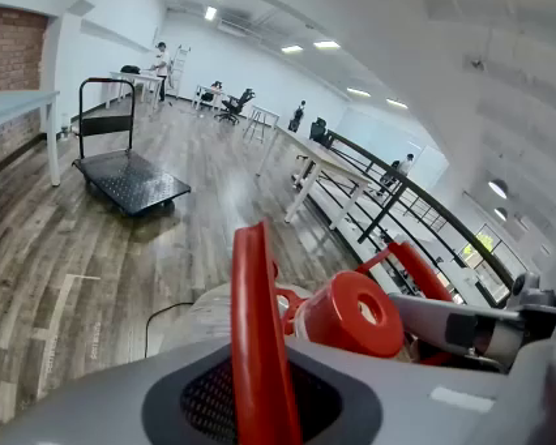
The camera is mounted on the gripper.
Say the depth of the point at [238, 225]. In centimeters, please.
The point at [238, 225] sits about 166.2 centimeters away.
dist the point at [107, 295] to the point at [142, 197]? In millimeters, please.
684 millimeters
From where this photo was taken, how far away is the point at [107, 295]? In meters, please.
That's 0.710 meters.
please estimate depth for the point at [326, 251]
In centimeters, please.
200.3 centimeters.
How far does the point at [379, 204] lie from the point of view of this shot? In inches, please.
Close to 90.2 inches.
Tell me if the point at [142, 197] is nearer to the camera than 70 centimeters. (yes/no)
no
